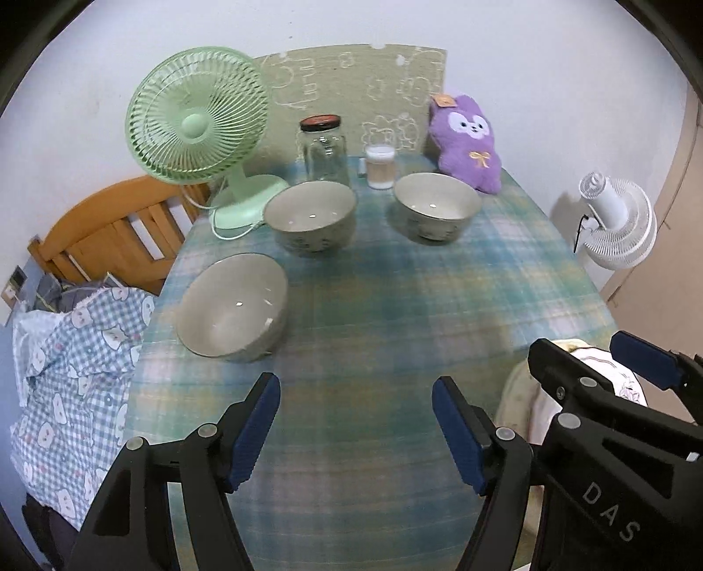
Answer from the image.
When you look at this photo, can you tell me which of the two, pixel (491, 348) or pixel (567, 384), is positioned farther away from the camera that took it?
Pixel (491, 348).
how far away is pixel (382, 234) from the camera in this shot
390 millimeters.
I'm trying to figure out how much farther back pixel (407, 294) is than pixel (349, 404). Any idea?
73 millimeters.
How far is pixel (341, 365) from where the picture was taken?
272 millimeters.
